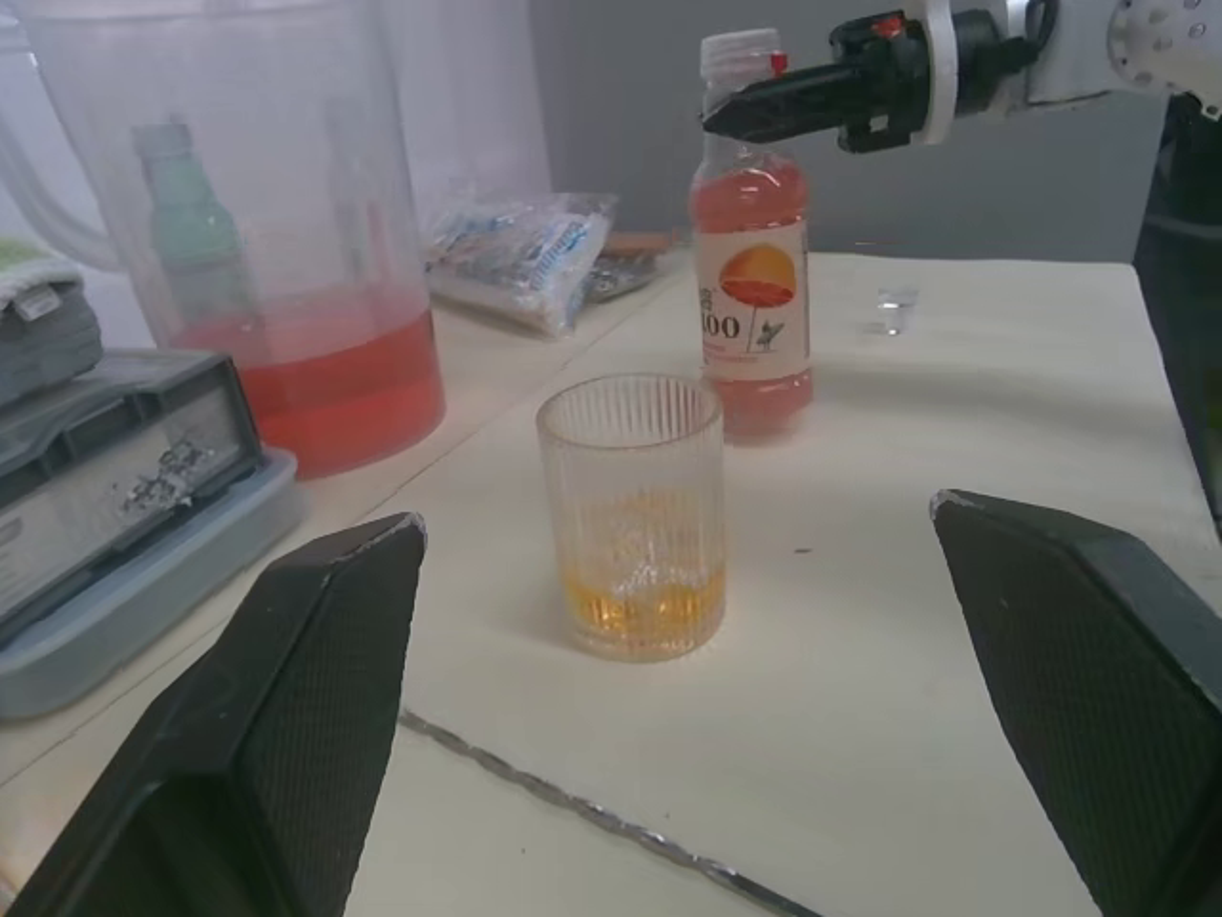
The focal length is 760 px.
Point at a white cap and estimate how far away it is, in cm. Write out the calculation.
Location: (736, 52)
Opposite edges: (701, 54), (772, 54)
Apparent size = 772 - 701 = 71 px
Physical size ≈ 3.7 cm
Depth = focal length × physical size / apparent size = 760 × 3.7 / 71 = 39.6 cm
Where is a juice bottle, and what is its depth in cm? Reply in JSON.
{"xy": [749, 190], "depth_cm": 38.4}
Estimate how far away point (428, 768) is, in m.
0.255
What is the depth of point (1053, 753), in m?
0.075
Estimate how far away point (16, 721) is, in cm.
29.0
